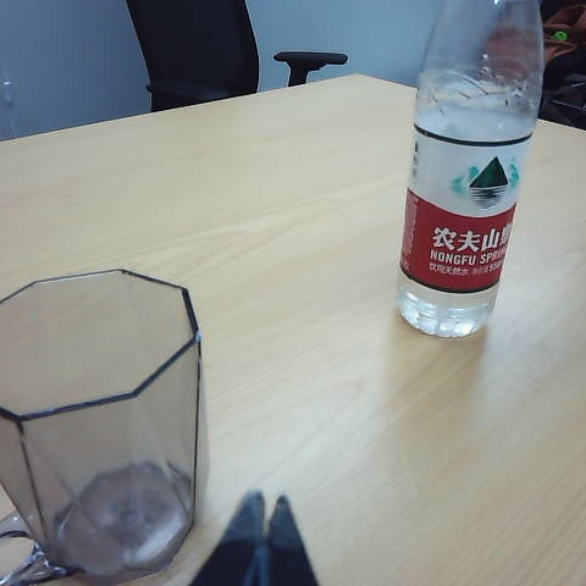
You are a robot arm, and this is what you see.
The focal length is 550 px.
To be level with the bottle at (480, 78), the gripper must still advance 21.9 cm.
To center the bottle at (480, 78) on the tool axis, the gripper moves 8.3 cm to the right and 4.1 cm up.
